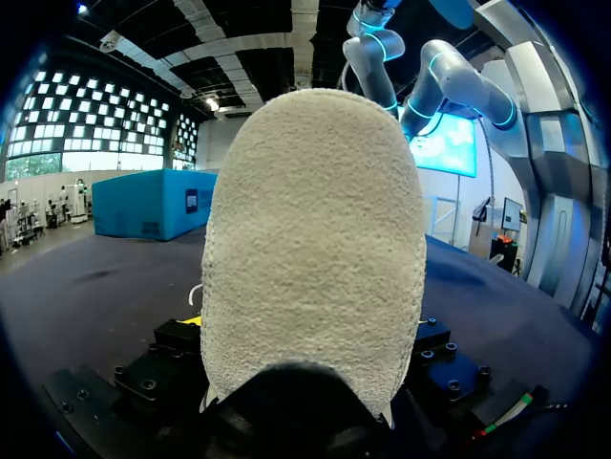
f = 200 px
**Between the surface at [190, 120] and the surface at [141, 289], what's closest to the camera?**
surface at [141, 289]

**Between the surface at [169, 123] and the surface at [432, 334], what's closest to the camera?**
surface at [432, 334]

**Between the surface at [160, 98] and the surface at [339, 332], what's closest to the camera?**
surface at [339, 332]

